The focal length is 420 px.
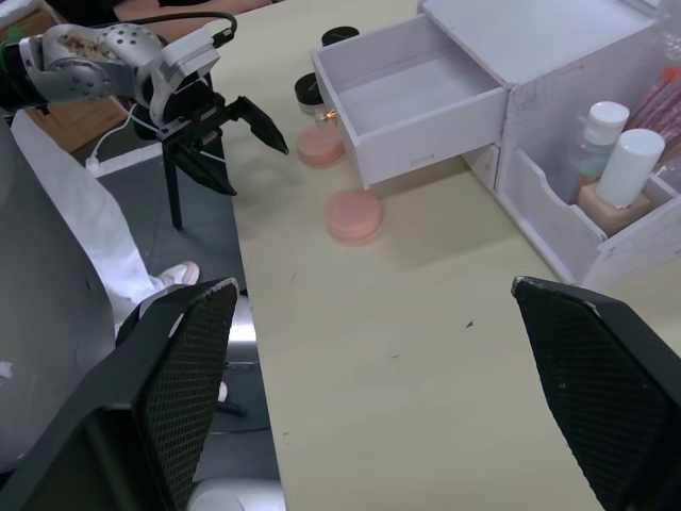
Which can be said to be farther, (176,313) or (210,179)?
(210,179)

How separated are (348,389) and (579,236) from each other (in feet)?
0.631

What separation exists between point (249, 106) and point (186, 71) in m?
0.079

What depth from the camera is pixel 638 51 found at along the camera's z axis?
295mm

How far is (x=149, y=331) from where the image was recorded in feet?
0.225

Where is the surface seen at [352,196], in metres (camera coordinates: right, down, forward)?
(0.012, -0.051, 0.399)

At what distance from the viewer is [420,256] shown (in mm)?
359

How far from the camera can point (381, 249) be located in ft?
1.210

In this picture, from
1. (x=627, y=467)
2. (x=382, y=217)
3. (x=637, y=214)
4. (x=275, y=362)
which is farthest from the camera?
(x=382, y=217)

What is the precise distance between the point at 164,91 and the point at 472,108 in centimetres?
24.7

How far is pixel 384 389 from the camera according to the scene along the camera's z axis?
0.975ft

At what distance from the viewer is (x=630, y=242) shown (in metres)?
0.266

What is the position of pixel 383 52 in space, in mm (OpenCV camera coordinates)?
(41, -186, 394)

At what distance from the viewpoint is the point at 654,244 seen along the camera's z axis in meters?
0.279

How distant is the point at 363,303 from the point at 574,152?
0.622ft

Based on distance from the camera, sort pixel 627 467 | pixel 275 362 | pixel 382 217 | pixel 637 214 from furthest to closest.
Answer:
pixel 382 217 > pixel 275 362 > pixel 637 214 > pixel 627 467

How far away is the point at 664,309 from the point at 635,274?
0.030m

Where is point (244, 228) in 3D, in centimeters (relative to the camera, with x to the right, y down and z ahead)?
(-9.2, -2.1, 40.4)

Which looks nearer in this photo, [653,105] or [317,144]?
[653,105]

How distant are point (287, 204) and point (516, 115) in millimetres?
219

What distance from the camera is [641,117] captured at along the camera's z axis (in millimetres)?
313

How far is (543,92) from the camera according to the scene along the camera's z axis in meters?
0.296

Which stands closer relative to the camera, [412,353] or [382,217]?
[412,353]
